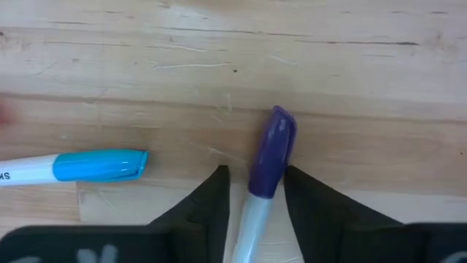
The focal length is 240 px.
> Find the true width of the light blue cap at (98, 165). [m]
0.013 meters
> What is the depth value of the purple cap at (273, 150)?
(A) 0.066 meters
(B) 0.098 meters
(B) 0.098 meters
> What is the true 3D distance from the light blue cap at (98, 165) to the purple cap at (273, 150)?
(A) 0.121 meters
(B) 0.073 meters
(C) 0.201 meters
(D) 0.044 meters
(B) 0.073 meters
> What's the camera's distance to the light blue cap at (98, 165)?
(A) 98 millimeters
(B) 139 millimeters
(A) 98 millimeters
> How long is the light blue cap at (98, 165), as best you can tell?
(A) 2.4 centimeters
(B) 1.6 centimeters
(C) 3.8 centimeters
(C) 3.8 centimeters
